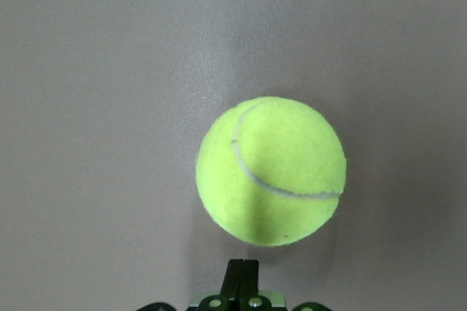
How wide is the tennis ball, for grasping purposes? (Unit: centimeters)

6.3cm

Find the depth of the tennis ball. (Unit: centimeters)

11.5cm

